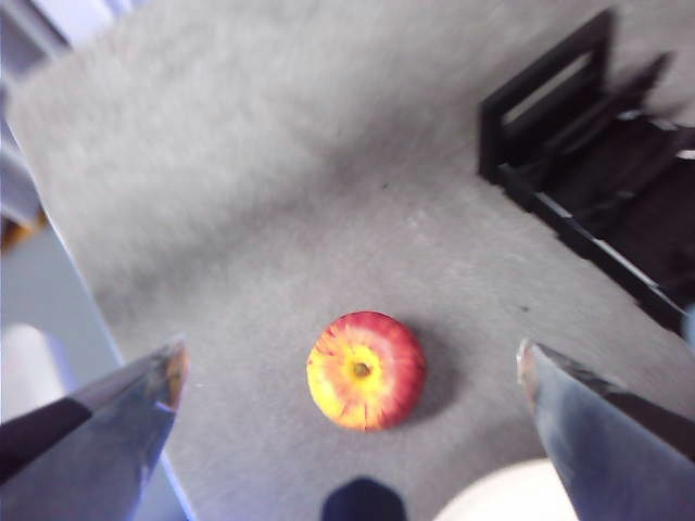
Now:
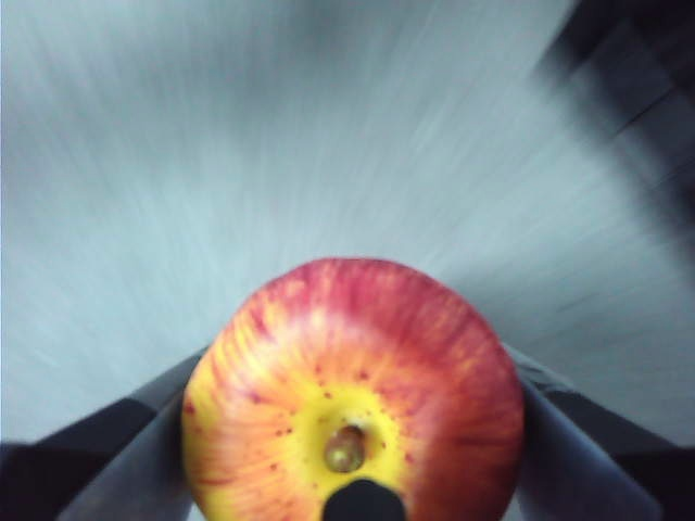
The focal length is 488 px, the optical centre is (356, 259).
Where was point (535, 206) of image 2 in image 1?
[484, 259]
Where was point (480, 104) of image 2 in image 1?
[442, 204]
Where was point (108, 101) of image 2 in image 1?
[226, 237]
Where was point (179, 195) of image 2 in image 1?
[270, 283]
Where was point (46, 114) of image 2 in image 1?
[192, 249]
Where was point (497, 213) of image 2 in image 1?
[461, 266]
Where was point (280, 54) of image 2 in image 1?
[321, 195]
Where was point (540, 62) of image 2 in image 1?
[475, 174]
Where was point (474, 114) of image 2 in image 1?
[439, 210]
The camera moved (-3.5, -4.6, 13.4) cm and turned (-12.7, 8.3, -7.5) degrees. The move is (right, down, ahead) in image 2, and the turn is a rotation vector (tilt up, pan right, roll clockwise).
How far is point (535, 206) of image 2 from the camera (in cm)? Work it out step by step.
Match in image 1: (484, 259)
Lens distortion: small
Corrected for the turn = (484, 259) rotated by (12.7, -8.3, 7.5) degrees = (419, 163)
Parallax in x = 419 - 535 = -116 px
Pixels from centre = 419 - 356 = 63 px
Depth = (focal length × move right - pixels from centre × move ahead) / parallax = (488 × (-3.5) - 63 × 13.4) / (-116) = (-1708 - 844.2) / (-116) = -2552.2 / (-116) = 22.0 cm
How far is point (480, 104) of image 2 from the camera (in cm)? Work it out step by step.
Match in image 1: (442, 204)
Lens distortion: small
Corrected for the turn = (442, 204) rotated by (12.7, -8.3, 7.5) degrees = (387, 99)
Parallax in x = 387 - 480 = -93 px
Pixels from centre = 387 - 356 = 31 px
Depth = (focal length × move right - pixels from centre × move ahead) / parallax = (488 × (-3.5) - 31 × 13.4) / (-93) = (-1708 - 415.4) / (-93) = -2123.4 / (-93) = 22.8 cm
